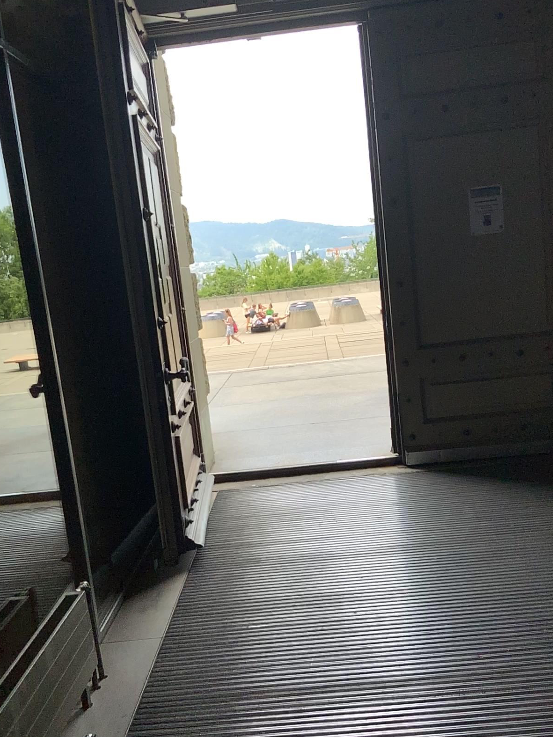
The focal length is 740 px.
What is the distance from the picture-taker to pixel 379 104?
4.70m

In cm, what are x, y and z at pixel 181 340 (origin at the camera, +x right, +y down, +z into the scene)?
(-63, -19, 488)

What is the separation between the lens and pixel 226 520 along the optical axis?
14.0 feet

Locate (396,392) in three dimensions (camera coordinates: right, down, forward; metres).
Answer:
(0.80, 0.16, 4.91)

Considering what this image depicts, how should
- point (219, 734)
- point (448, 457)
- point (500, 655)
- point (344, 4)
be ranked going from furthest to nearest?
1. point (448, 457)
2. point (344, 4)
3. point (500, 655)
4. point (219, 734)

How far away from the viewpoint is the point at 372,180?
15.9 feet

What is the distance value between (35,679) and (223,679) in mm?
752

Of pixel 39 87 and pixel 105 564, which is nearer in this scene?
pixel 105 564

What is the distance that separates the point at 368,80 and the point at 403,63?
234 mm

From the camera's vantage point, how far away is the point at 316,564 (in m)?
3.52

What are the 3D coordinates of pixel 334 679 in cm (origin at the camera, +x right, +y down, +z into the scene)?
(20, 108, 254)

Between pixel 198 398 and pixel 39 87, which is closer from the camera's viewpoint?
pixel 39 87

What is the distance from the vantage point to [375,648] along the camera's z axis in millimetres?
2714

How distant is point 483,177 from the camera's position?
4.71 m

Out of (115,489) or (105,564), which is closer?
(105,564)

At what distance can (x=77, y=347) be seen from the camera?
401 centimetres

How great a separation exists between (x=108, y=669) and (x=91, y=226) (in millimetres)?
2417

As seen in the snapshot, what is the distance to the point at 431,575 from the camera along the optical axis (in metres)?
3.25

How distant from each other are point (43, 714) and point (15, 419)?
5.80 ft

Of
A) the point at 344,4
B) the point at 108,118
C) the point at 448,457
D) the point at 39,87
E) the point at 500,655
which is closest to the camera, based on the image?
the point at 500,655

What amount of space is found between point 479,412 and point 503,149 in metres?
1.69

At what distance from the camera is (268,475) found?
4945 millimetres

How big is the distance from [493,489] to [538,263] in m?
1.50
